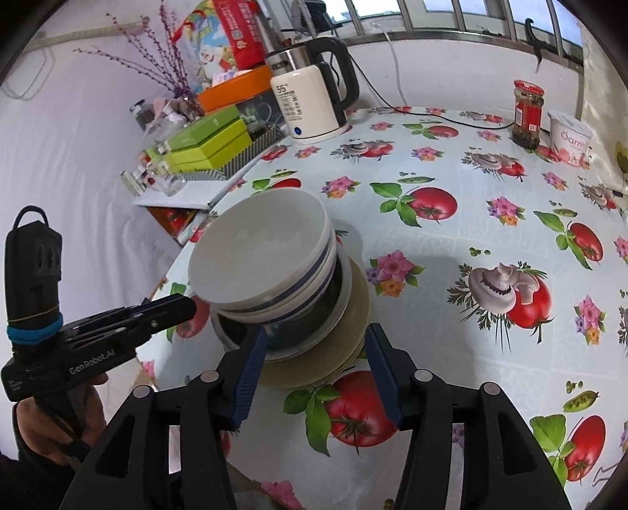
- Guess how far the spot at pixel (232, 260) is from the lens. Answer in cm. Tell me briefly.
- The camera is 17.4 centimetres from the spot at pixel (232, 260).
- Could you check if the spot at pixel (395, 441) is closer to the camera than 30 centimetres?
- yep
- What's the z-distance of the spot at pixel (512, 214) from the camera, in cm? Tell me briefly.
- 22.6 centimetres or so.
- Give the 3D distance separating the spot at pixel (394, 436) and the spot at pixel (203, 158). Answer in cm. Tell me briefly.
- Around 62.4 centimetres, point to point.
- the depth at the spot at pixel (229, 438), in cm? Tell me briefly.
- About 18.1 centimetres from the camera.
